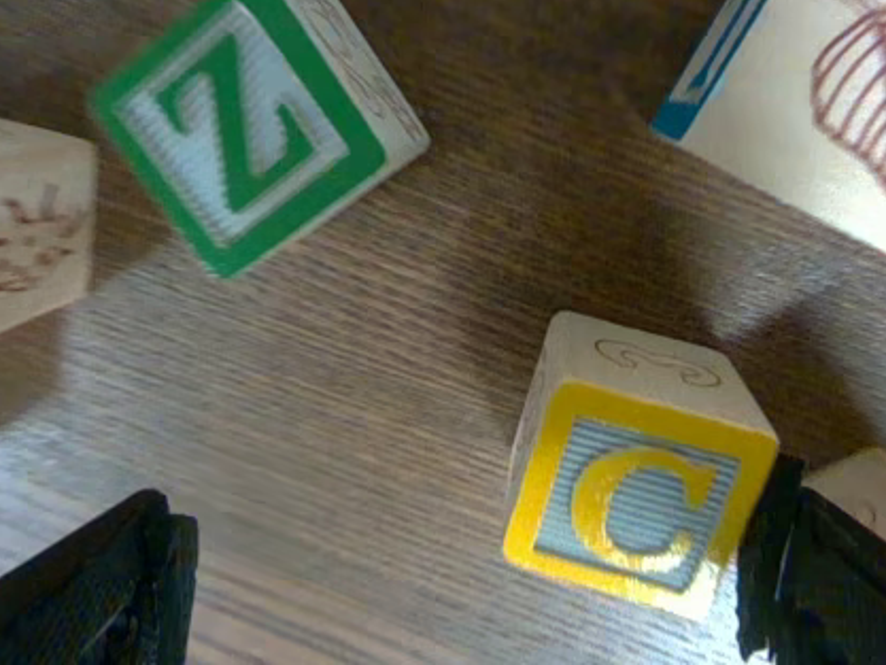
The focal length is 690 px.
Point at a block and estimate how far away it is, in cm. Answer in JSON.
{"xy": [258, 120], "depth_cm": 8.7}
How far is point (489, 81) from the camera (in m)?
0.111
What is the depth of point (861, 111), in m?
0.075
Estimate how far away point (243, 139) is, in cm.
8.8
